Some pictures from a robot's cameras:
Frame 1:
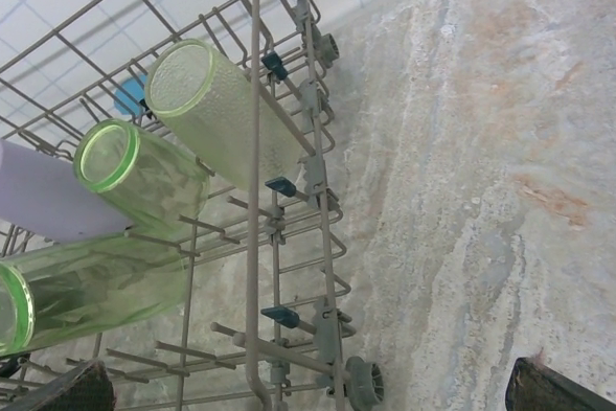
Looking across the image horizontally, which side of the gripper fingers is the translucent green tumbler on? left
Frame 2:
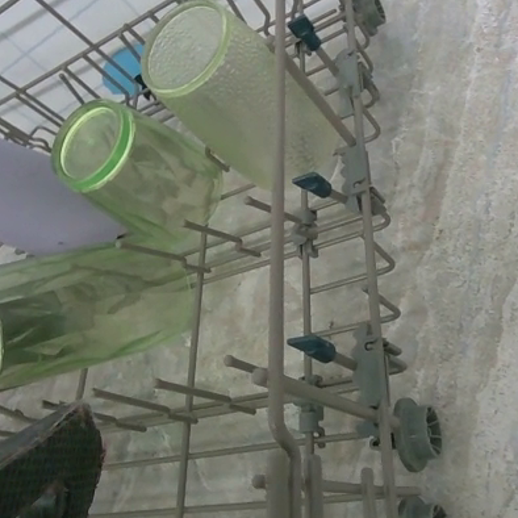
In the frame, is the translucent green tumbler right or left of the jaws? left
